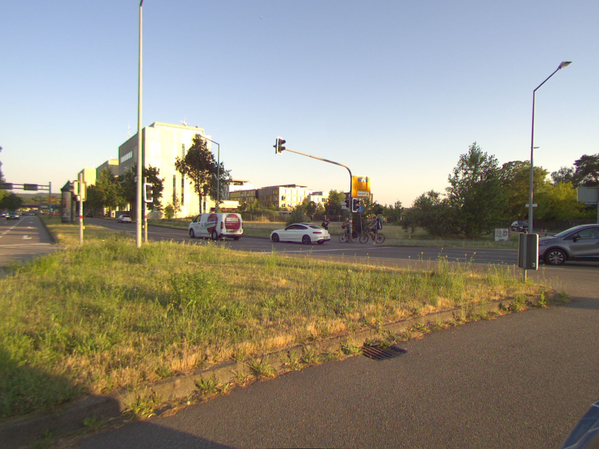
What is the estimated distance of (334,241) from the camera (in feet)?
90.5

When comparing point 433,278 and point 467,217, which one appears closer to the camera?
point 433,278

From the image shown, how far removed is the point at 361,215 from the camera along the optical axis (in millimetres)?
33409

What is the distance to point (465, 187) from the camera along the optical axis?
30.5m

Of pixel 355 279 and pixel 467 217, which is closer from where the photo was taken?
pixel 355 279

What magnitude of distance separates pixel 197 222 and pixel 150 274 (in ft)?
69.4

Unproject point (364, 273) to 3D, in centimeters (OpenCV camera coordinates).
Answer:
(149, 108, 847)

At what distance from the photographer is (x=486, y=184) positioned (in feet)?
103

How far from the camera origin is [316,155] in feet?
78.5

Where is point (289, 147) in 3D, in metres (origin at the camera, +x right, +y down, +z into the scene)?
(-0.57, -4.50, 22.56)

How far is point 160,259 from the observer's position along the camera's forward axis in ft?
34.9

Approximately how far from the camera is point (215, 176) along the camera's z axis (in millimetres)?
45909

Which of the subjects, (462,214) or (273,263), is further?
(462,214)

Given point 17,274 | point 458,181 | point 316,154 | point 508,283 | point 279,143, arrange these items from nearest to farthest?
1. point 508,283
2. point 17,274
3. point 279,143
4. point 316,154
5. point 458,181

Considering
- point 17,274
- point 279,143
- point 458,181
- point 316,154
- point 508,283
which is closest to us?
point 508,283

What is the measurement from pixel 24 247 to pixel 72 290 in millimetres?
14887

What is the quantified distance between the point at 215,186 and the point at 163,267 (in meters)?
38.3

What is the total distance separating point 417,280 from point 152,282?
5418 millimetres

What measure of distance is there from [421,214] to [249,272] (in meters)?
25.1

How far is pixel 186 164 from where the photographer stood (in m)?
43.1

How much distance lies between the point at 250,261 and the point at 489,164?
86.7 feet

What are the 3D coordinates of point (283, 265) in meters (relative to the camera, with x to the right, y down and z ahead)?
(-0.43, 1.04, 9.93)

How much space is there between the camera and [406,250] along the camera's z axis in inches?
755
